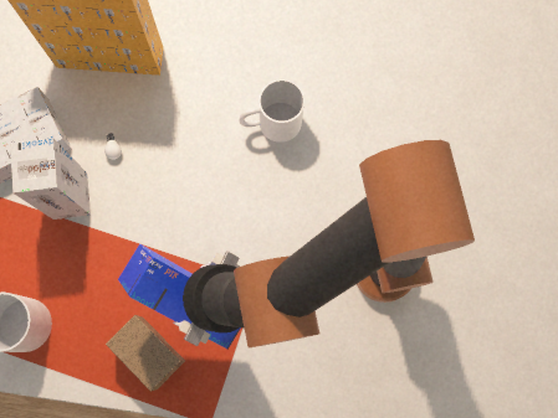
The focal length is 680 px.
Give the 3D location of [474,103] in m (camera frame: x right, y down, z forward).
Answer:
(0.347, -0.188, 1.229)

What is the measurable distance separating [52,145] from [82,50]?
23.5 centimetres

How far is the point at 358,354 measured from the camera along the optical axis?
1131mm

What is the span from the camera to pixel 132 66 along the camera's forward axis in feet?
3.93

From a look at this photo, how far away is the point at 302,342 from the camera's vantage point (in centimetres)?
113.3

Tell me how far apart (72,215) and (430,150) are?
2.555ft

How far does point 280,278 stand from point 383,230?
0.15m

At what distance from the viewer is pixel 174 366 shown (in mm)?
1048

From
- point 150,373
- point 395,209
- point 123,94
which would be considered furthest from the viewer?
point 123,94

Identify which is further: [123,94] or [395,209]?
[123,94]

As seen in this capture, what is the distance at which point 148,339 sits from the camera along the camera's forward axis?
1055 millimetres

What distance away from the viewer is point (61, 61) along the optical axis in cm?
119.8

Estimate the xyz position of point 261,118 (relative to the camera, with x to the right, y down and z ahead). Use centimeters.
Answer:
(-3.0, -15.2, 114.4)

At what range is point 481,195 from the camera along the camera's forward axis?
1194 millimetres

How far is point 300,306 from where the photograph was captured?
0.66 meters

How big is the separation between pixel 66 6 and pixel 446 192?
70.8 centimetres

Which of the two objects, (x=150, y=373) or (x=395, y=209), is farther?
(x=150, y=373)

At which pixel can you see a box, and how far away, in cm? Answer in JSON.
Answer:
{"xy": [146, 352], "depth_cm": 105.1}

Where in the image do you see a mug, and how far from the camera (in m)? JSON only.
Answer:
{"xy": [10, 323], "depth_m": 1.124}
